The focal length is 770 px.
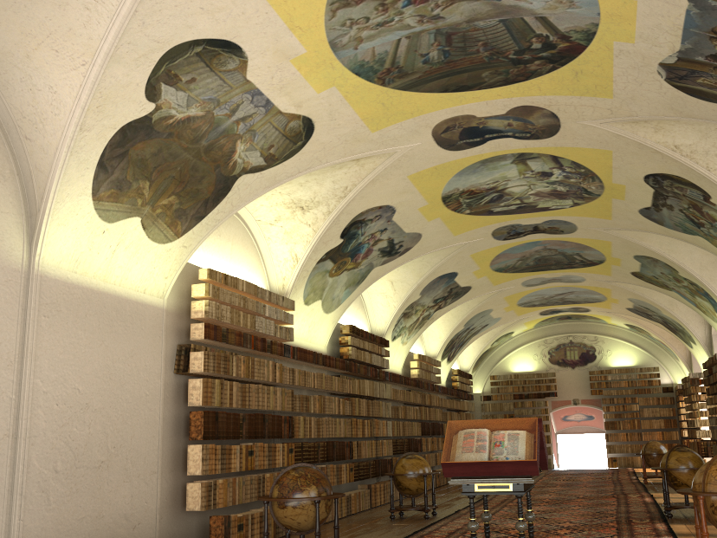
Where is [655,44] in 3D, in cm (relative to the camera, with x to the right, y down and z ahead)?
(416, -314, 1057)

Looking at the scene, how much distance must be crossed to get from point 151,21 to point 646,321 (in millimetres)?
31608

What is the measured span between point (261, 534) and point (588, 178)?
402 inches

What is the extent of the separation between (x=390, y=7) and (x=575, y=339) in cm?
3231

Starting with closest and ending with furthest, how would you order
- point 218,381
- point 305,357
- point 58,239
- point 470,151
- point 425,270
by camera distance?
1. point 58,239
2. point 218,381
3. point 470,151
4. point 305,357
5. point 425,270

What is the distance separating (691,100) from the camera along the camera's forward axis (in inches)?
463

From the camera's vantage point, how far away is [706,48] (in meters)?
10.1

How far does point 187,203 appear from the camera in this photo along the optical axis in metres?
12.6

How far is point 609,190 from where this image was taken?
1761 centimetres

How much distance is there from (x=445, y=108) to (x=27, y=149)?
695 centimetres

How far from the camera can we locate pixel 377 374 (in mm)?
22950

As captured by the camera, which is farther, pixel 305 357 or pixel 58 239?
pixel 305 357

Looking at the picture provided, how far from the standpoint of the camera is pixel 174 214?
12.5m

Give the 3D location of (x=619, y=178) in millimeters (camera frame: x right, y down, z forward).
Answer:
(5713, -1990, 16587)

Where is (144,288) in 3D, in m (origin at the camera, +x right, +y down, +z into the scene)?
(-3.47, 0.31, 12.60)

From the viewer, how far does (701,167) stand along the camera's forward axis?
14.2 metres

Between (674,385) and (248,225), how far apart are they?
28690mm

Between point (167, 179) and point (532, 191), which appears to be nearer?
point (167, 179)

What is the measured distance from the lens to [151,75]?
1005 centimetres

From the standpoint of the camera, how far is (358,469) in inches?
807

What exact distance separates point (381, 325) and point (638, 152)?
466 inches

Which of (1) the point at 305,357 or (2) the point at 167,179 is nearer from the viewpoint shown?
(2) the point at 167,179

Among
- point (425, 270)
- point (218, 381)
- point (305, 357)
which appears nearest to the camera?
point (218, 381)
